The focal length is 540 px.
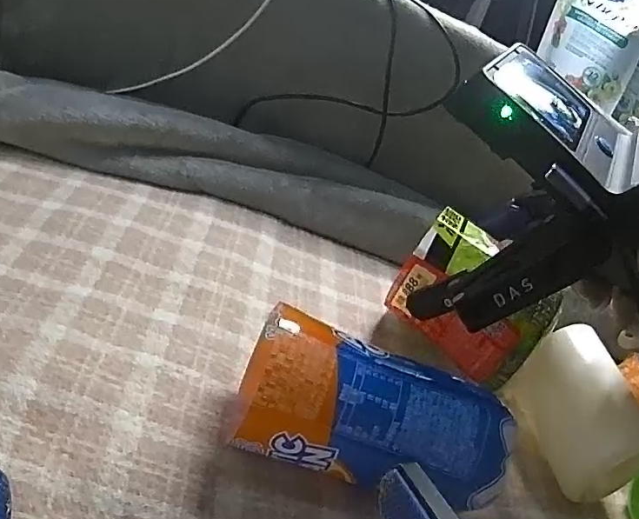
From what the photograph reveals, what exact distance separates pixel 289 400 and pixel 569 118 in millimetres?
177

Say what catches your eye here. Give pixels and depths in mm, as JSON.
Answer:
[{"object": "white plastic bottle", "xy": [584, 415], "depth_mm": 277}, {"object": "grey folded blanket", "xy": [170, 147], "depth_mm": 373}]

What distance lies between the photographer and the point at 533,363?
315mm

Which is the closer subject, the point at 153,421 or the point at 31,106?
the point at 153,421

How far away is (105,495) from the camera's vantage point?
0.170m

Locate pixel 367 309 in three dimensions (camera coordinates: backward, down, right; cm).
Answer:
(-35.8, 3.3, 3.2)

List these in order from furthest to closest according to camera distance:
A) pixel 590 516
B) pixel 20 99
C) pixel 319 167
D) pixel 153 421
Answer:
pixel 319 167, pixel 20 99, pixel 590 516, pixel 153 421

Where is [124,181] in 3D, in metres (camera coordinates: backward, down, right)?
(-0.364, -0.058, -0.137)

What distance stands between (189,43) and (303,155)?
12.3 cm

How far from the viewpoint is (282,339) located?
0.196 meters

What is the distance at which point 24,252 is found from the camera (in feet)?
0.851

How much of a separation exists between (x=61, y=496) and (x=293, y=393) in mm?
93

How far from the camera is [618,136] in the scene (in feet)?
0.763

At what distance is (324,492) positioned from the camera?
218mm

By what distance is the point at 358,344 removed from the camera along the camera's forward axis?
0.215 meters

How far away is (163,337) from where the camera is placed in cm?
25.3

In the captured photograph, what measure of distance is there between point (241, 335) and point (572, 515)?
231 mm

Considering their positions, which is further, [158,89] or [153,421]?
[158,89]
